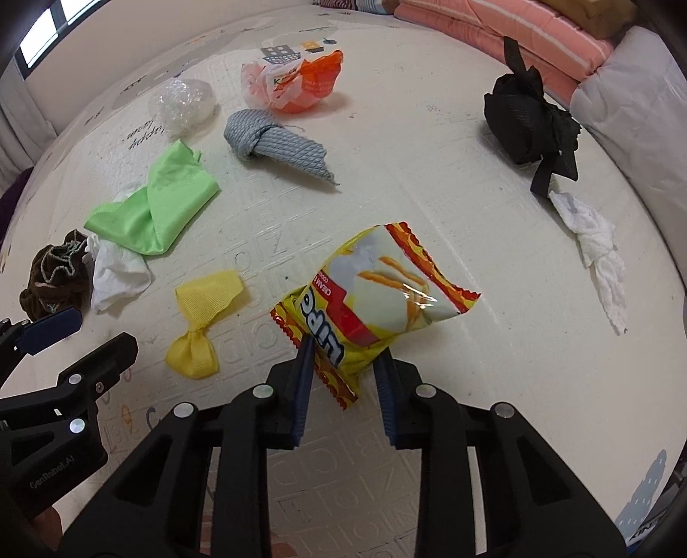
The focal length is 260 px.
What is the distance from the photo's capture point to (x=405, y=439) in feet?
0.211

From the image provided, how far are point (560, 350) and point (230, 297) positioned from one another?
0.684 ft

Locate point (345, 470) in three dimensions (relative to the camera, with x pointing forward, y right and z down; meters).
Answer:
(0.107, 0.001, 0.099)

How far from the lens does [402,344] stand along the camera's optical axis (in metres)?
0.133

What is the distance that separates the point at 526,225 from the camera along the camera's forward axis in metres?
0.159

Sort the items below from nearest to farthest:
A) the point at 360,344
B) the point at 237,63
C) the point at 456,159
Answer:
the point at 360,344
the point at 456,159
the point at 237,63

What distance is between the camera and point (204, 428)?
6.3 centimetres

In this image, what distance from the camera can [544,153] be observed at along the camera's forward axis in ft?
0.504

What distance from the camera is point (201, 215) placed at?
0.573 ft

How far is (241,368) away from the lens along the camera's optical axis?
0.131 meters

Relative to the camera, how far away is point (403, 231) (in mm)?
102

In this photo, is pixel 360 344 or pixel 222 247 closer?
pixel 360 344

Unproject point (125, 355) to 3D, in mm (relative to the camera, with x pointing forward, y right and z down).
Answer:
(96, -111, 41)

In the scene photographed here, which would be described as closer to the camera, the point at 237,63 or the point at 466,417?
the point at 466,417

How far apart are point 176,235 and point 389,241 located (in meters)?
0.154

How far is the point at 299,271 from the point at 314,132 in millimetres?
130

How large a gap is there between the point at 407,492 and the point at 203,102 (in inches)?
14.13
